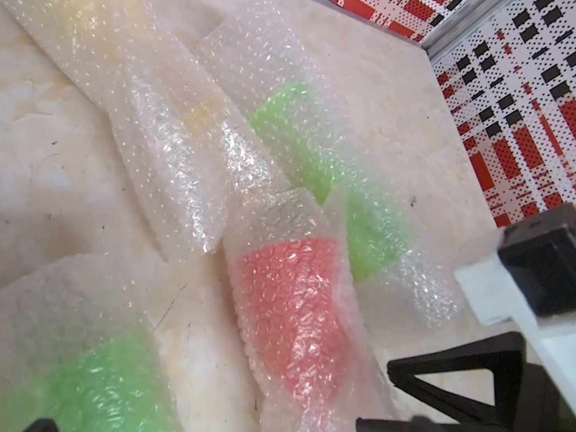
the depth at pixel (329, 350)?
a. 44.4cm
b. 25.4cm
b.
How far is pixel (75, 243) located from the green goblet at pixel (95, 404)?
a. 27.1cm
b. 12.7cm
b.
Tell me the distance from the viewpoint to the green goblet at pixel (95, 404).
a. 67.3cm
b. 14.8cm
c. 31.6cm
b.
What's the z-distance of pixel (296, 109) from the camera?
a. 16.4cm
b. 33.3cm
b.
